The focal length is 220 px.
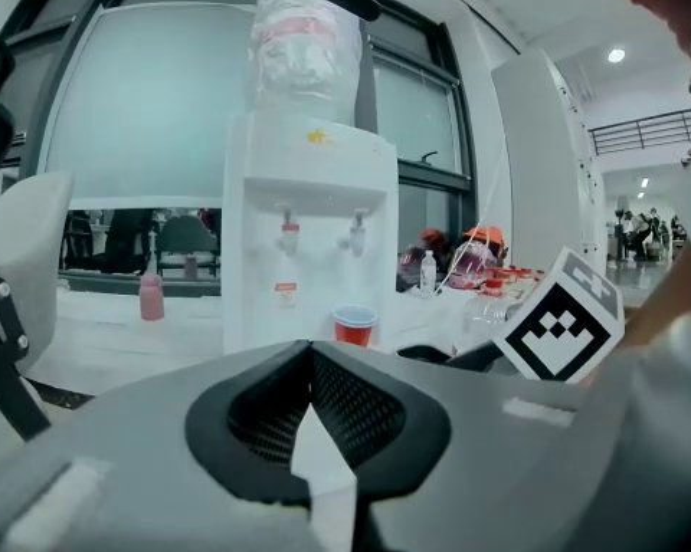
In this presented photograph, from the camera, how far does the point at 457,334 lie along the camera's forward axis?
80.9 cm

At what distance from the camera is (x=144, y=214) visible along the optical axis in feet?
2.45

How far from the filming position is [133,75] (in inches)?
16.91

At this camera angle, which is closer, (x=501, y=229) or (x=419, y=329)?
(x=419, y=329)

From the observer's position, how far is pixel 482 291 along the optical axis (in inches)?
31.30

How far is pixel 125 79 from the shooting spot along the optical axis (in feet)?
1.37

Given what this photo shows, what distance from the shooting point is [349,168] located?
31.6 centimetres

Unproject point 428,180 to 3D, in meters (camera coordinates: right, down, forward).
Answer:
(0.518, -0.558, 1.224)

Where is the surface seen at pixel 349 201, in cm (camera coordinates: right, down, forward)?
(0.8, -12.3, 35.1)

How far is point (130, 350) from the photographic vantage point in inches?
15.58

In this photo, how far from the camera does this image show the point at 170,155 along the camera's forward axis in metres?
0.65

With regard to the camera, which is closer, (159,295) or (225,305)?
(225,305)

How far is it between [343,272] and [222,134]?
885mm

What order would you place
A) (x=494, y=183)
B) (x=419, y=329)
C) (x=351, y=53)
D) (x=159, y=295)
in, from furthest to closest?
1. (x=494, y=183)
2. (x=419, y=329)
3. (x=159, y=295)
4. (x=351, y=53)

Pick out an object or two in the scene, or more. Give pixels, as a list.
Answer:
- upturned water jug [305,30]

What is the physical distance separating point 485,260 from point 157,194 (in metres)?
1.68

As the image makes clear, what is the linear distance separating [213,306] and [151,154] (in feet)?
2.39

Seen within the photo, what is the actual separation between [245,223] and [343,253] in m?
0.17
